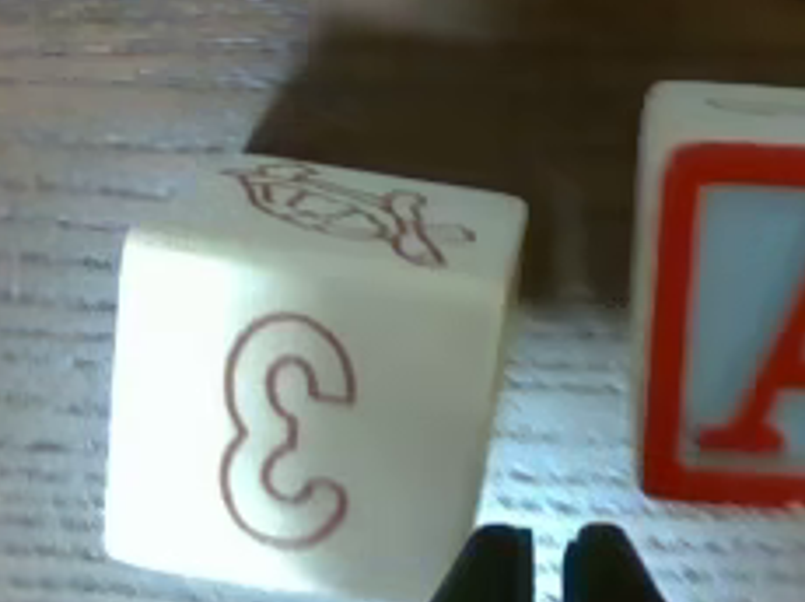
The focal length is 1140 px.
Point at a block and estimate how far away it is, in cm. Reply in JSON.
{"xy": [316, 278], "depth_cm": 8.7}
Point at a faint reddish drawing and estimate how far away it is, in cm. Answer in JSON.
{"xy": [295, 194], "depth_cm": 10.2}
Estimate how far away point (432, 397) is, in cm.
8.9
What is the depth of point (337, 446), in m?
0.09
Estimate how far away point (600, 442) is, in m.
0.12
